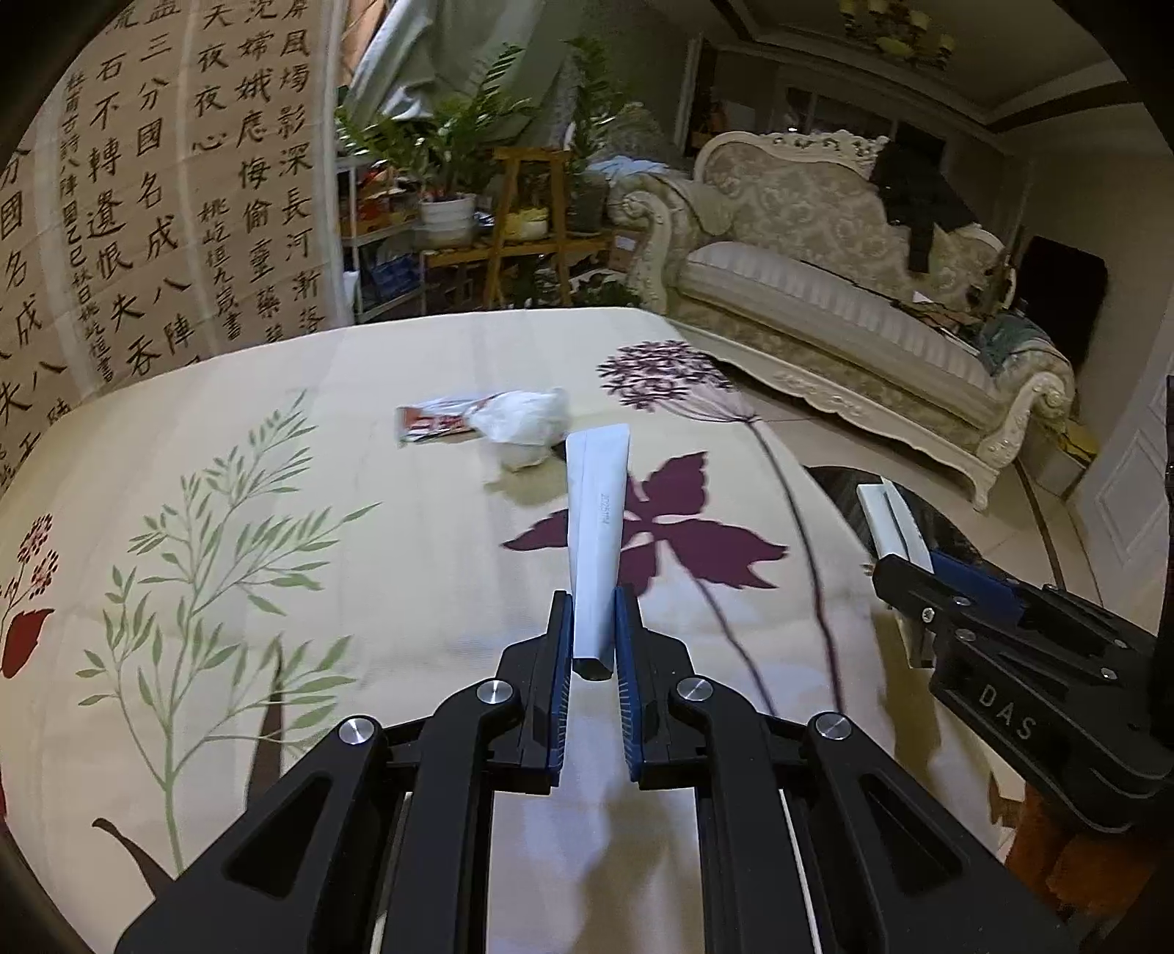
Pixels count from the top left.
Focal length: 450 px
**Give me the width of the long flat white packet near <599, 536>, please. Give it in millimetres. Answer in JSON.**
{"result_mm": 15}

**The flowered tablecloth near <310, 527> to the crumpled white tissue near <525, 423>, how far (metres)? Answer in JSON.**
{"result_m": 0.126}

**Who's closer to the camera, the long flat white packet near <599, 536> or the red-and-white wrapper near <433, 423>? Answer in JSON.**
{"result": "long flat white packet"}

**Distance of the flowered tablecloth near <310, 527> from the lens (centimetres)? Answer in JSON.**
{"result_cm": 19.9}

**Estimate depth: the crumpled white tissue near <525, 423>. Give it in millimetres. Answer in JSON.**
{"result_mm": 225}

